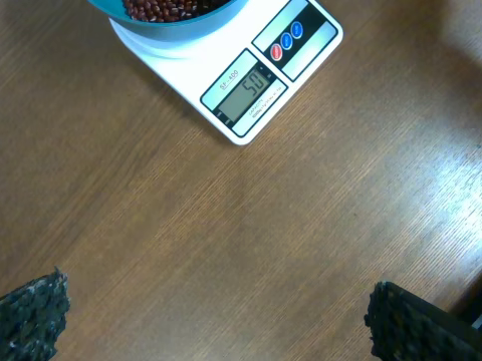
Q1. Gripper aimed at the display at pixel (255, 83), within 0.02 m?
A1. Nope.

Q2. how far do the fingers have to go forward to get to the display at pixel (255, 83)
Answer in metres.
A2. 0.248 m.

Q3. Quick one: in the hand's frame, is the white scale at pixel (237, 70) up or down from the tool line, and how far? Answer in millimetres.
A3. Up by 31 mm.

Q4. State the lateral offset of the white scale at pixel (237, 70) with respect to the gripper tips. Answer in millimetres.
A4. Right by 13 mm.

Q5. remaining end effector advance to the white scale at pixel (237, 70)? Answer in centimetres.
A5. 25.2 cm.

